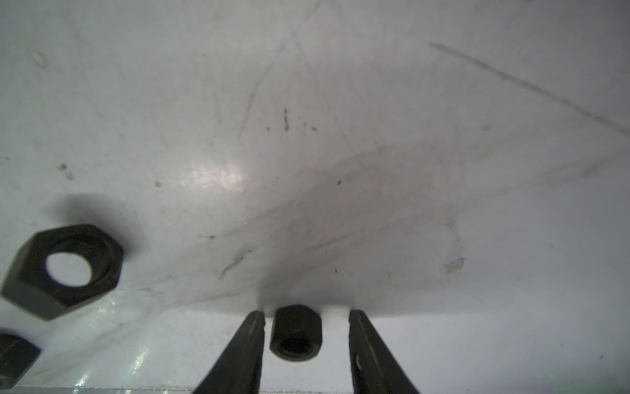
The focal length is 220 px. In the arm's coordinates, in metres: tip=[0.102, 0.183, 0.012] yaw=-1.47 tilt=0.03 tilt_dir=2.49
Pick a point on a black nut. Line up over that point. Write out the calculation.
Black nut: at (295, 336)
Going straight down, the gripper lands at: (308, 322)
Gap right in the picture ~ -0.005 m
Gap up in the picture ~ -0.001 m
Picture right, in the arm's axes = (cos(yaw), sin(yaw)) = (cos(-1.47), sin(-1.47)) = (0.101, -0.995)
Picture up, in the arm's axes = (-sin(yaw), cos(yaw)) = (0.995, 0.101)
Move = gap right * picture right + gap up * picture up = -0.005 * (0.101, -0.995) + (-0.001) * (0.995, 0.101) = (-0.002, 0.005) m
Target = tip + move = (0.102, 0.183) + (-0.002, 0.005) = (0.100, 0.188) m
Length of the move = sqrt((-0.002)**2 + 0.005**2) = 0.005 m
Already lined up (within 0.02 m)? 0.005 < 0.02, so yes
